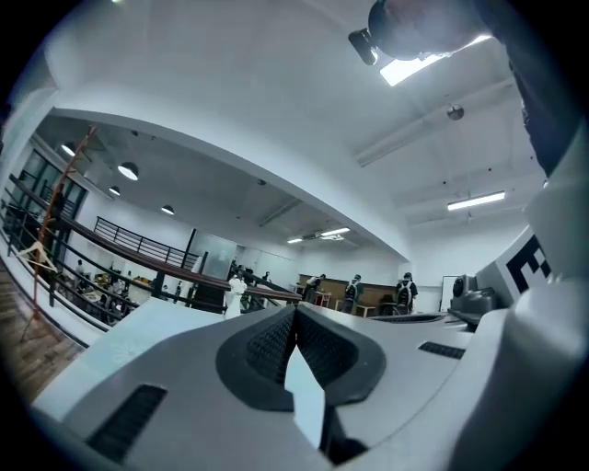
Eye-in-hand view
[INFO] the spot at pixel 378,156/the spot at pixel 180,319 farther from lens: the spot at pixel 378,156
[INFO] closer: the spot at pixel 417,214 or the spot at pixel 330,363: the spot at pixel 330,363
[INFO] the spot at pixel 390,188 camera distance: 270 centimeters
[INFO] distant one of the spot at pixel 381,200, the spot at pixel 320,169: the spot at pixel 381,200
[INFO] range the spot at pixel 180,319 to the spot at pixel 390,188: 389 centimeters
